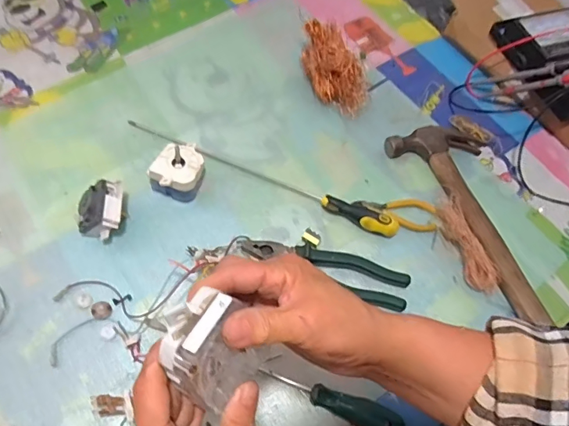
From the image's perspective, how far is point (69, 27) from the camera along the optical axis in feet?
2.274

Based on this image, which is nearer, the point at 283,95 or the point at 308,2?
the point at 283,95

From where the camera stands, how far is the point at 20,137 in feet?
1.989

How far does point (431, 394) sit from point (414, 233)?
29.2cm

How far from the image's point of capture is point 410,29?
73.8 cm

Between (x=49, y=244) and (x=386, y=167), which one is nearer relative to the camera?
(x=49, y=244)

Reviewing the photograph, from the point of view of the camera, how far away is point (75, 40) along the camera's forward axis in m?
0.683

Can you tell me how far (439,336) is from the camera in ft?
1.019

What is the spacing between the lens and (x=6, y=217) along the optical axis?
55.6cm

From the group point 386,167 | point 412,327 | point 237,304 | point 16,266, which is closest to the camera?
point 237,304

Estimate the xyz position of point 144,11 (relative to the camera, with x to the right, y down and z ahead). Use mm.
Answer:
(-225, -323, 719)

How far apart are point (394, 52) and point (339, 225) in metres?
0.317

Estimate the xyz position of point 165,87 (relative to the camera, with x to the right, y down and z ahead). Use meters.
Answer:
(-0.175, -0.186, 0.664)

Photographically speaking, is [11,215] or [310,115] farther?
[310,115]

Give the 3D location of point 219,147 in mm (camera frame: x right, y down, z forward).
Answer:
(-89, -90, 619)

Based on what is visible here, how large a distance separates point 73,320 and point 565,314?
1.857 ft

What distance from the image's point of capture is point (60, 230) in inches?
21.70

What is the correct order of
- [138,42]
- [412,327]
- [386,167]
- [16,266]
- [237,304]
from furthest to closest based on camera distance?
1. [138,42]
2. [386,167]
3. [16,266]
4. [412,327]
5. [237,304]

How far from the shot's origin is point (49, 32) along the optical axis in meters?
0.688

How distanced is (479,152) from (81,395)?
1.900 feet

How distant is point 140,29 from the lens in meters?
0.703

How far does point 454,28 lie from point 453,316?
1.483 feet

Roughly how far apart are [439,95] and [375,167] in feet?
0.541
